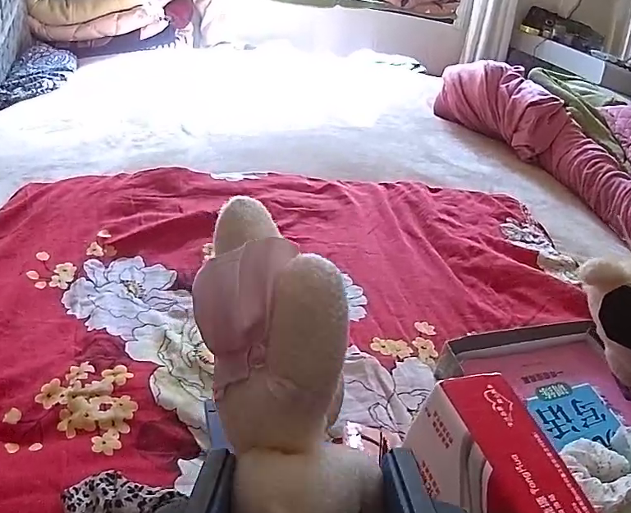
What's the camera depth reading for the spot at [104, 32]? 1.64 m
Looking at this photo, what's the depth of the spot at [78, 39]? 1.60 m
So how far away from us is the spot at [395, 97] in this picture? 1.45 m
how far away is the spot at [78, 39] from the spot at [562, 477] 1.94 m
How far off is the spot at [239, 496] from the spot at [120, 155]? 0.85 m
The spot at [395, 97] to the spot at [104, 32], how far? 1.09 m
which is nearer, the spot at [562, 477] or the spot at [239, 496] the spot at [239, 496]
